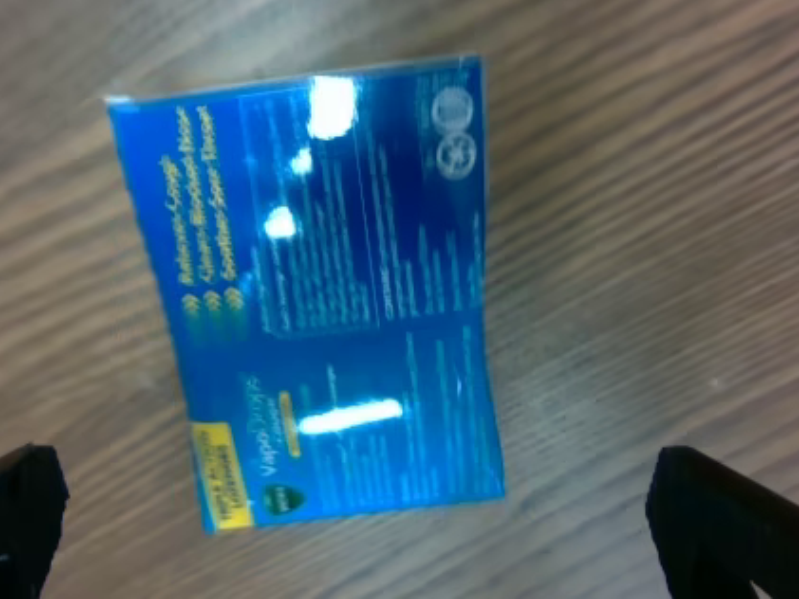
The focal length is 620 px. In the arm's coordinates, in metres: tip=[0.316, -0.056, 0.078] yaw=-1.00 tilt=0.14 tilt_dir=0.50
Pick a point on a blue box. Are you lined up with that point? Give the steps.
Blue box: pixel (308, 179)
Spot straight below the gripper: (346, 346)
Error right in the image ≈ -0.008 m
Error up in the image ≈ 0.039 m
Image right, in the arm's axes = (cos(yaw), sin(yaw)) = (cos(-1.00), sin(-1.00)) = (0.540, -0.841)
Image up, in the arm's axes = (-sin(yaw), cos(yaw)) = (0.841, 0.540)
Move = error right * image right + error up * image up = -0.008 * (0.540, -0.841) + 0.039 * (0.841, 0.540) = (0.028, 0.028) m
Goal = tip + move = (0.316, -0.056) + (0.028, 0.028) = (0.344, -0.028) m
Distance to move = sqrt(0.028^2 + 0.028^2) = 0.040 m
Lined up (within 0.02 m)? 0.040 >= 0.02, so no
